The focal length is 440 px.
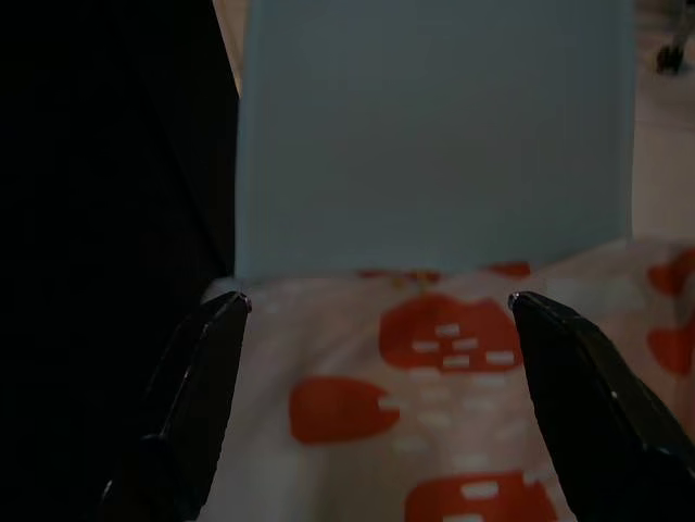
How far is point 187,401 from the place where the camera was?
0.238 ft

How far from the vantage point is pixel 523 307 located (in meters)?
0.104

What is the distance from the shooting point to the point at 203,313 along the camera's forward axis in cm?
8.7

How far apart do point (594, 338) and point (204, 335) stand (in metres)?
0.073

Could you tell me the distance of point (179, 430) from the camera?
0.076m

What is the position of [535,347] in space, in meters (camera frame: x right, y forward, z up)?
(0.041, 0.098, -0.019)

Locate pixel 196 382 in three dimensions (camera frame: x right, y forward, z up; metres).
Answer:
(-0.027, 0.075, -0.021)

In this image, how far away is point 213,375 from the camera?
8.3cm

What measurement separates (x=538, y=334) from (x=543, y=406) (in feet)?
0.049

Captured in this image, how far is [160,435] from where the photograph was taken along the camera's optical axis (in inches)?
2.65

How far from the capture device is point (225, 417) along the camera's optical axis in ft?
0.299

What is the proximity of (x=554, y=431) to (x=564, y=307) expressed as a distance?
2.6cm

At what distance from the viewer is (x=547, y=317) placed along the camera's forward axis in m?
0.093

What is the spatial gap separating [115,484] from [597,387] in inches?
3.01

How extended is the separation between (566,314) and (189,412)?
7.5 cm

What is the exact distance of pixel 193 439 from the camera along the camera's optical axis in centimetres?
8.2

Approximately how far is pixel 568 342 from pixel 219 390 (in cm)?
6.8

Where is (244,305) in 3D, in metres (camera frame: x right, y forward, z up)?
(-0.026, 0.107, -0.011)
